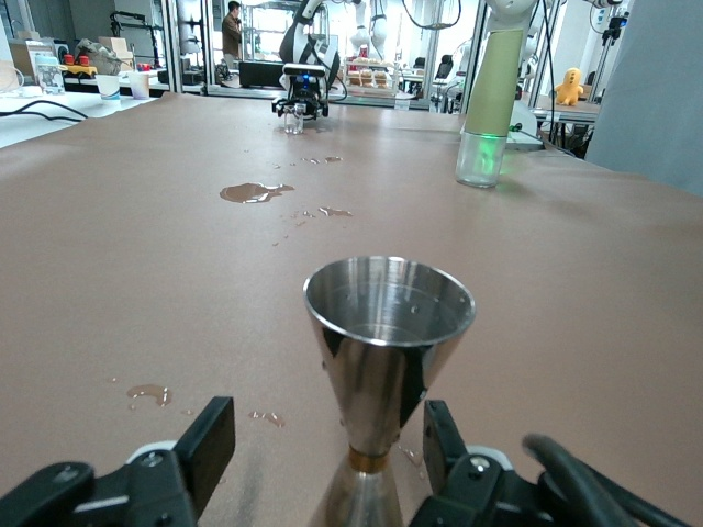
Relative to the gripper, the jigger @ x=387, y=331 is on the right.
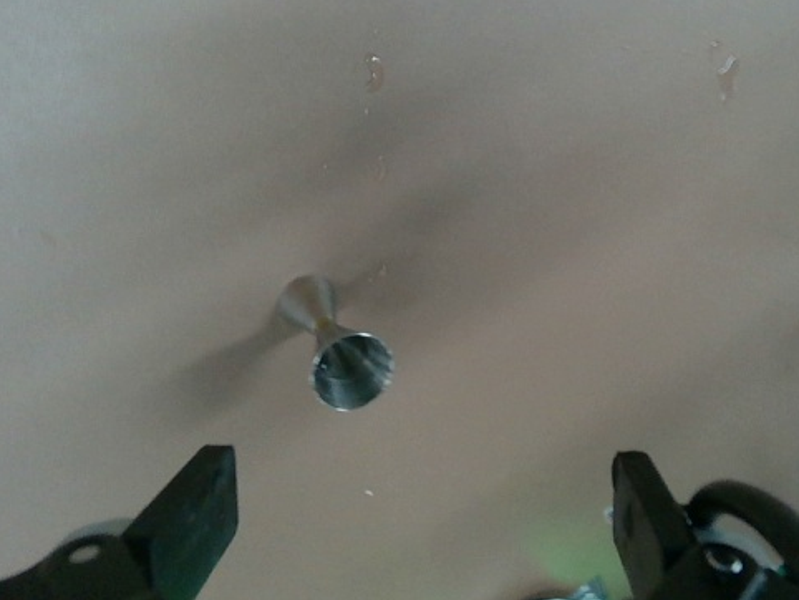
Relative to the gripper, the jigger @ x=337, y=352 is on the left.
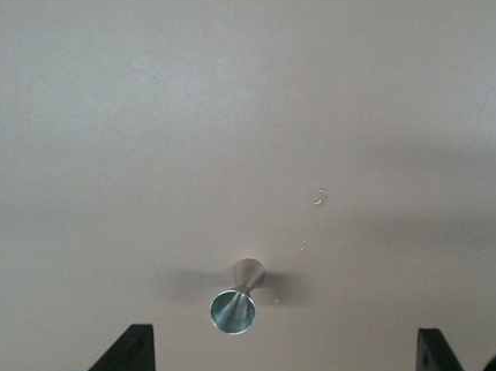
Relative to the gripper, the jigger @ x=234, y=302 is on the left.
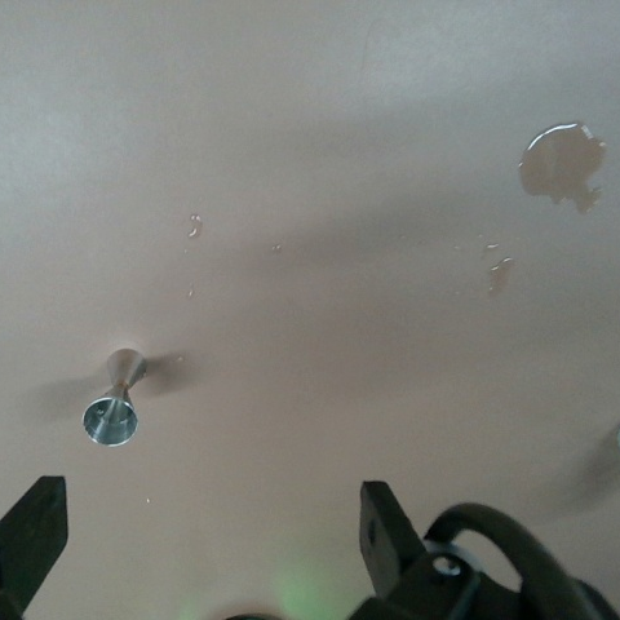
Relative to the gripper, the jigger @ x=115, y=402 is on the left.
